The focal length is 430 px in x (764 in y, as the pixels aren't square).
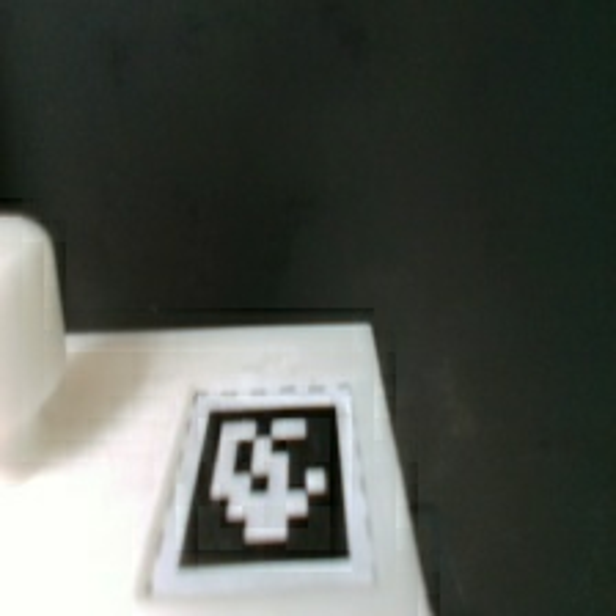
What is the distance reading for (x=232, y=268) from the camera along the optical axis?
13.5 centimetres

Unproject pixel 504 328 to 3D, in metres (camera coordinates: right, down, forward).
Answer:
(0.064, 0.005, 0.145)

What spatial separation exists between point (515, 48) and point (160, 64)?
0.330ft

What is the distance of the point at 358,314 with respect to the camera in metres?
0.14

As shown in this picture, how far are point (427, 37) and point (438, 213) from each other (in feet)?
0.10

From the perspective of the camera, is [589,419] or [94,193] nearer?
[94,193]

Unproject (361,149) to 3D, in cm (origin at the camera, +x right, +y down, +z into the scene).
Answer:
(1.5, -2.6, 12.9)

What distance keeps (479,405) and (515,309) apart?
2.2 centimetres

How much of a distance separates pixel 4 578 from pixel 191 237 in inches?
2.99

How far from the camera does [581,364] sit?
149 mm

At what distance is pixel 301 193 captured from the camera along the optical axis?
0.431 ft

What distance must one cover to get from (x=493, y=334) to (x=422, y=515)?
0.149 feet

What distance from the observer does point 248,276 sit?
136 millimetres

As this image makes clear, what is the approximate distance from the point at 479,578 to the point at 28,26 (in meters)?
0.18

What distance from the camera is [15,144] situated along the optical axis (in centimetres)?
12.4

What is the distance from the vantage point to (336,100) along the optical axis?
0.413 ft

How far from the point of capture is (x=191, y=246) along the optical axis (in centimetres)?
13.3

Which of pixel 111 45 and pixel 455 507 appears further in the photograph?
pixel 455 507

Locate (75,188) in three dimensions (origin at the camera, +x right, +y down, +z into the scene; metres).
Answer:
(-0.069, -0.019, 0.127)

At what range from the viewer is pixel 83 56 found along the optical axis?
0.12 meters

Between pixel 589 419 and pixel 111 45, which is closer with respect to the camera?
pixel 111 45
